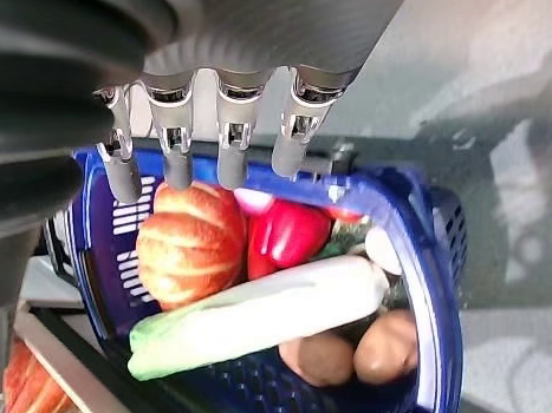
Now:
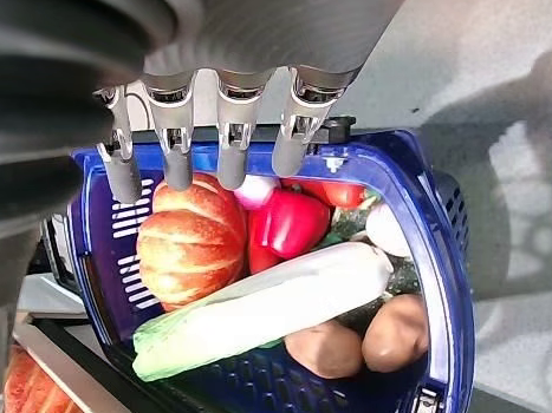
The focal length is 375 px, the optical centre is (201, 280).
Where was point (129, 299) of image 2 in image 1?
[127, 294]
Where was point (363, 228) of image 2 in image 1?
[362, 241]
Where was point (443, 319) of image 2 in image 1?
[430, 348]
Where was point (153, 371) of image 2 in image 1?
[147, 370]
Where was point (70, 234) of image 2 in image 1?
[70, 228]
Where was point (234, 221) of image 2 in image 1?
[234, 226]
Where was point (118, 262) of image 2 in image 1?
[117, 258]
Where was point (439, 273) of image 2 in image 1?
[429, 304]
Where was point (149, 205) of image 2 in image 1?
[150, 203]
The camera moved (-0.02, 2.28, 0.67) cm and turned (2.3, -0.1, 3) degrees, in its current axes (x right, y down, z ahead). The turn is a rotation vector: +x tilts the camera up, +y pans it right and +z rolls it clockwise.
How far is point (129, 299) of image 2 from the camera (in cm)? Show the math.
Same point in image 1: (127, 294)
Lens distortion: small
With the camera's turn undone = (127, 294) rotated by (-2.3, 0.1, -3) degrees = (129, 313)
Shift in y = 313 - 299 = 14 px
Pixels from centre = 313 - 280 = 33 px
Depth = (focal length · move down - pixels from centre · move ahead) / shift = (375 · 2.28 - 33 · 0.67) / 14 = (855 - 22.11) / 14 = 832.89 / 14 = 59.5 cm
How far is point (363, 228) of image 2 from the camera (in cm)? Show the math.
Same point in image 1: (362, 241)
Lens distortion: small
With the camera's turn undone = (362, 241) rotated by (-2.3, 0.1, -3) degrees = (360, 248)
Shift in y = 248 - 228 = 20 px
Pixels from centre = 248 - 280 = -32 px
Depth = (focal length · move down - pixels from centre · move ahead) / shift = (375 · 2.28 - (-32) · 0.67) / 20 = (855 - (-21.44)) / 20 = 876.44 / 20 = 43.8 cm
